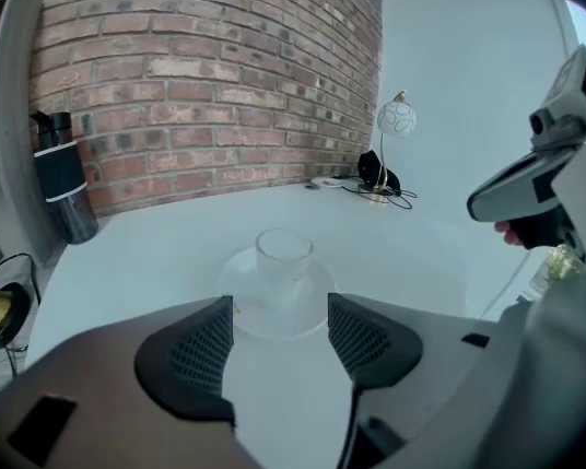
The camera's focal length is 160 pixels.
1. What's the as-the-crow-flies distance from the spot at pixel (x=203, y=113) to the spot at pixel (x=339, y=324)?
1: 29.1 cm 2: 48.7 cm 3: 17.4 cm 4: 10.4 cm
2
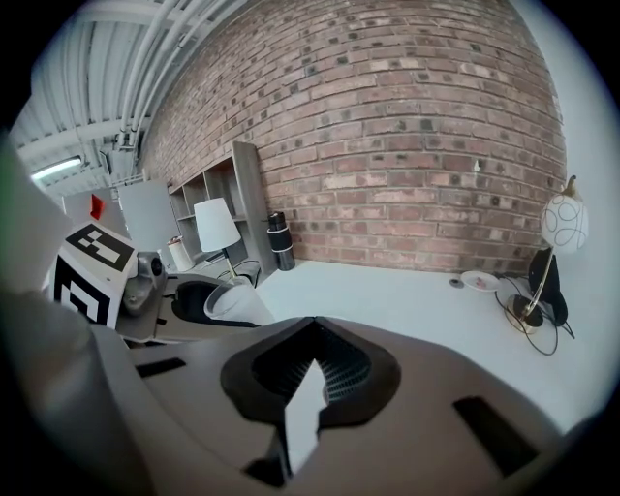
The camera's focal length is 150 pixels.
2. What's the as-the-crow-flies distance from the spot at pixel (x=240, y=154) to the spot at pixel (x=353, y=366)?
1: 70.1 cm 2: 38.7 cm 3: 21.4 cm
1
